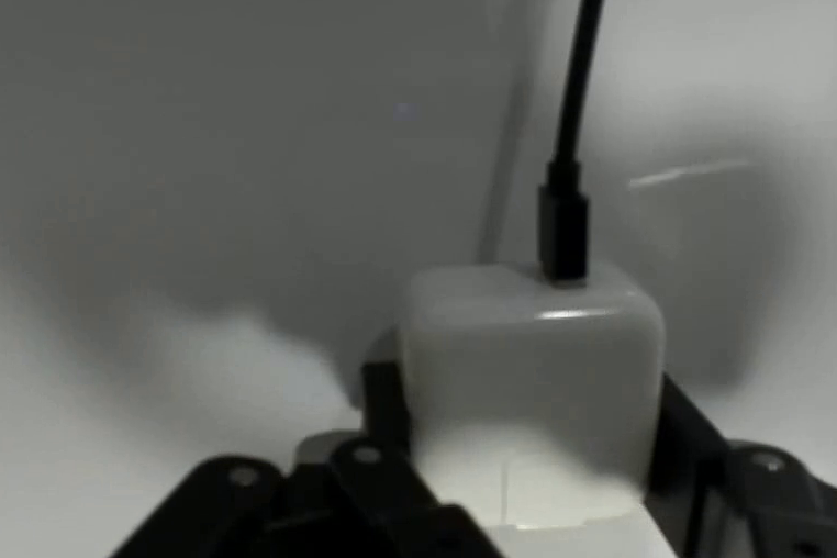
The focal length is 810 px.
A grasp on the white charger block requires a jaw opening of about 4.5 cm.
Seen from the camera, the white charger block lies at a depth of 14.2 cm.
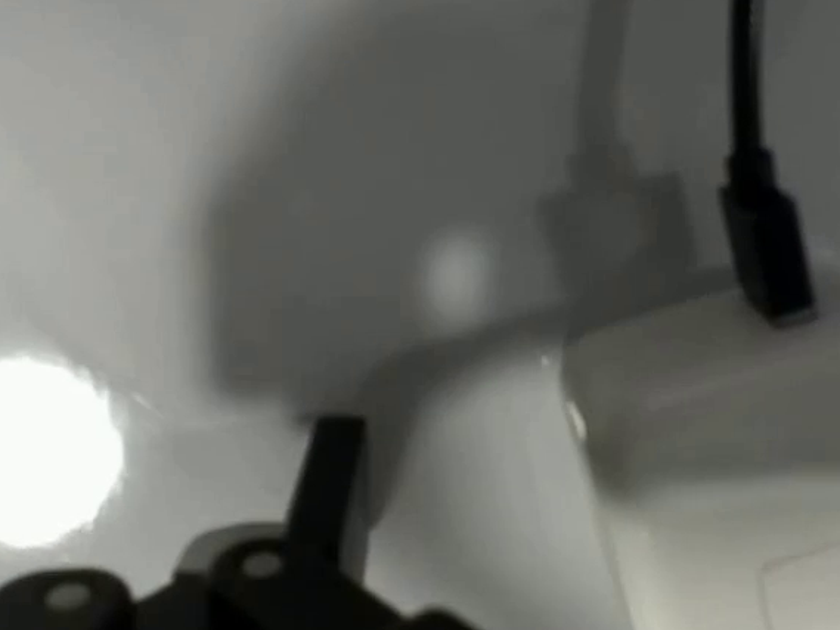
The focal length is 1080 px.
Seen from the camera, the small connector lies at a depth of 13.0 cm.
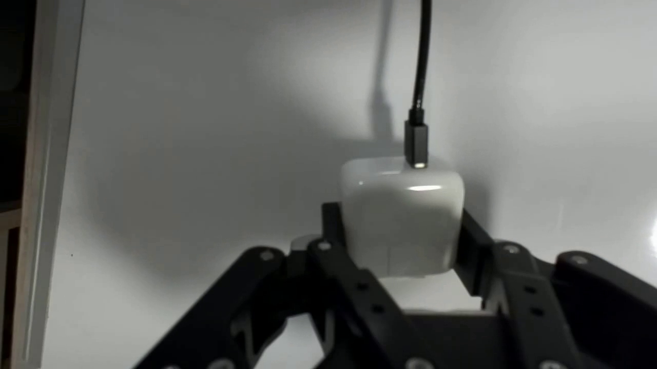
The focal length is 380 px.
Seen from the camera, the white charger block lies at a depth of 14.4 cm.
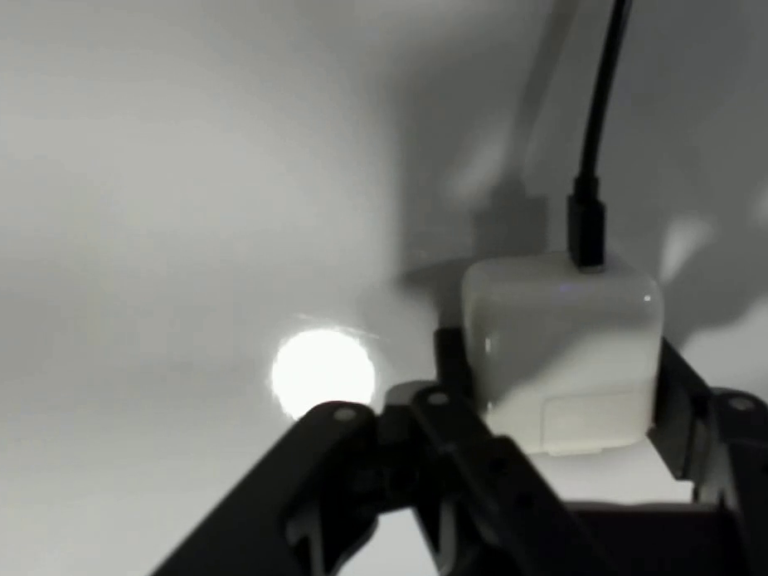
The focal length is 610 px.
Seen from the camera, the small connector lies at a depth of 13.9 cm.
